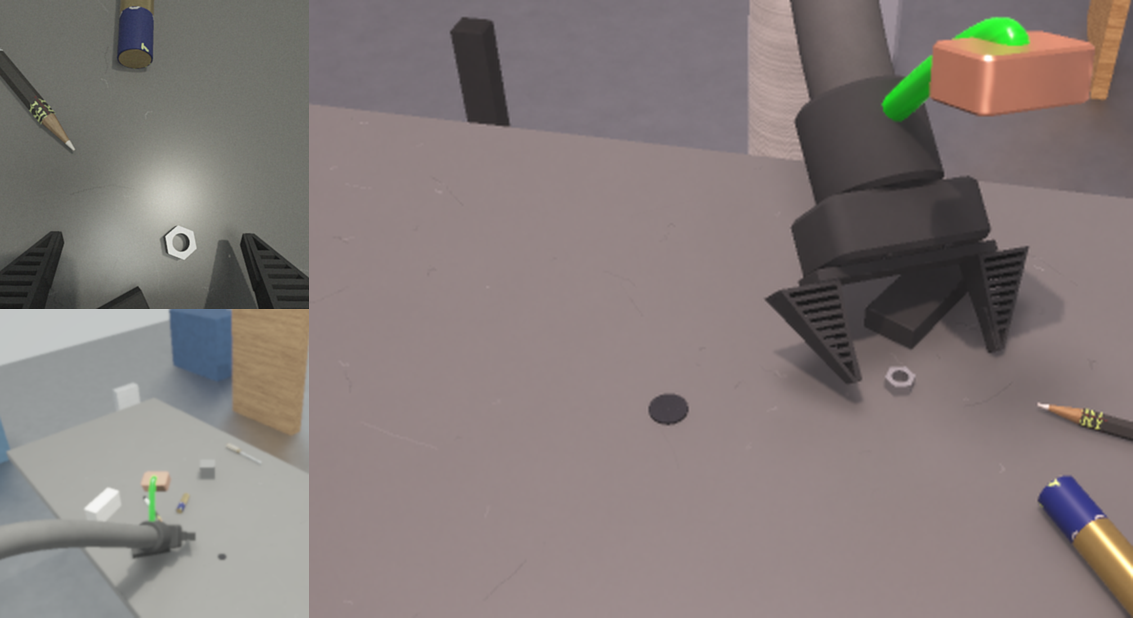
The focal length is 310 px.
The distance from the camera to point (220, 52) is 176 mm.
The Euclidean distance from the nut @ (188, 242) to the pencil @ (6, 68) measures 118 mm.
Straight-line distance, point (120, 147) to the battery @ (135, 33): 56 mm.
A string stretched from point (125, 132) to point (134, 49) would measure 41 mm.
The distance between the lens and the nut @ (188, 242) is 139 mm.
